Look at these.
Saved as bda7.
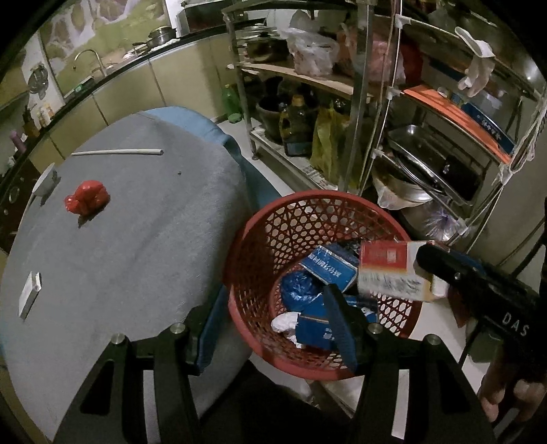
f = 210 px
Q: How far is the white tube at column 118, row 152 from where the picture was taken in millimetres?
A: 331
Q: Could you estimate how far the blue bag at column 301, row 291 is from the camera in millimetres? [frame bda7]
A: 284
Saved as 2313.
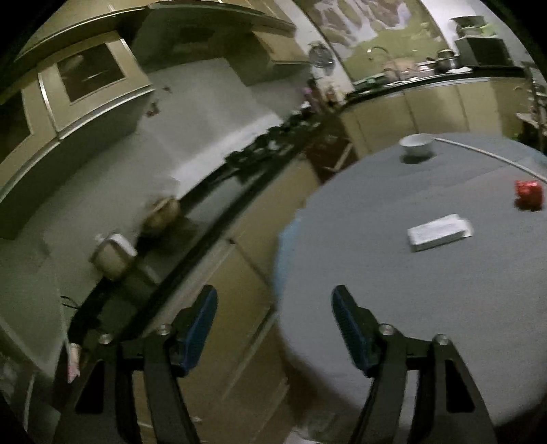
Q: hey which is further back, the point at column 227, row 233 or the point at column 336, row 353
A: point at column 227, row 233
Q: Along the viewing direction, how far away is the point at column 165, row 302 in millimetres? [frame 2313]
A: 336
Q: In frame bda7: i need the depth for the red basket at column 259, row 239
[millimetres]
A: 284
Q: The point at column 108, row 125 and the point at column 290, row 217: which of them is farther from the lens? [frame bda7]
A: point at column 108, row 125
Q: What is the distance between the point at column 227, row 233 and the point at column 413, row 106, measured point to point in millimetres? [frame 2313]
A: 1459
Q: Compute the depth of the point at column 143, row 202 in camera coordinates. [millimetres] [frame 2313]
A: 641
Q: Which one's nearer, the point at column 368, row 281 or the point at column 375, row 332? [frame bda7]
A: point at column 375, row 332
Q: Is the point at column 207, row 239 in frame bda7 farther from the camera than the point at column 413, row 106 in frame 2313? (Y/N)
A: N.
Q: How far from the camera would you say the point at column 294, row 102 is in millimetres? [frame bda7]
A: 637
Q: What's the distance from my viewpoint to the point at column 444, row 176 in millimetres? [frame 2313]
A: 369
